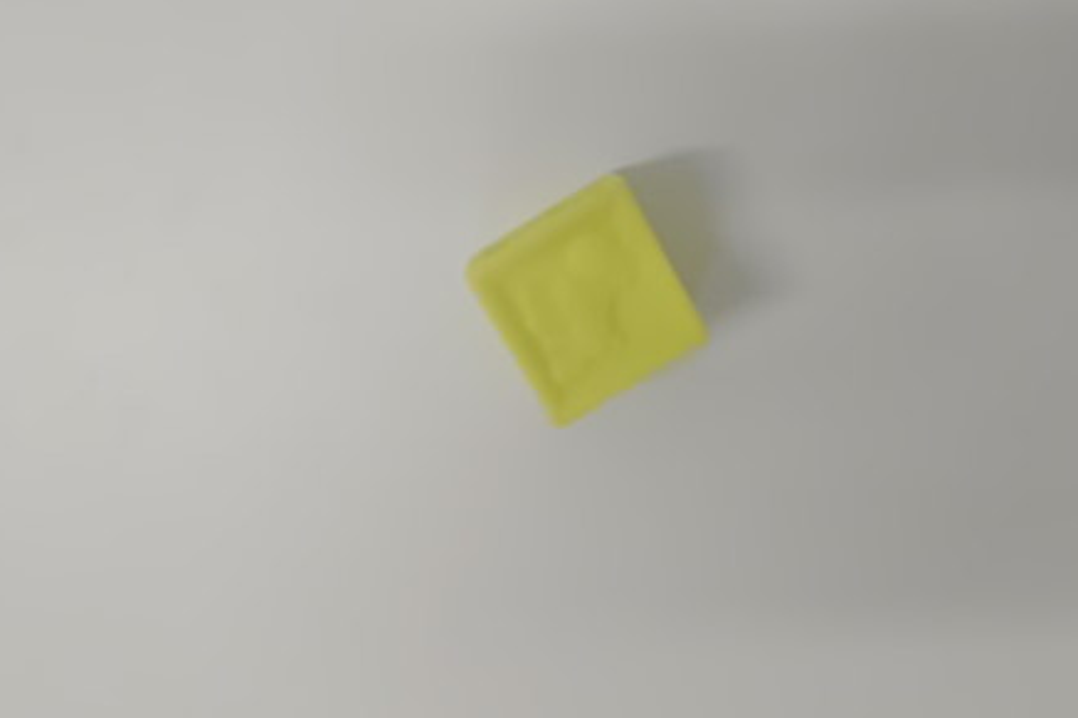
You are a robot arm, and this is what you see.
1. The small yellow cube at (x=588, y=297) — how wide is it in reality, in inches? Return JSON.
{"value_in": 2.1}
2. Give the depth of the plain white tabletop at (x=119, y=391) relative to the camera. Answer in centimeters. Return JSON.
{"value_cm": 42.5}
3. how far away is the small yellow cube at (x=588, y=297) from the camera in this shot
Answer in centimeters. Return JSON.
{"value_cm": 36.4}
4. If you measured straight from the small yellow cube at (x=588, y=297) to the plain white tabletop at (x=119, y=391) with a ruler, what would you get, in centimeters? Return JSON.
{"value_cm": 17.0}
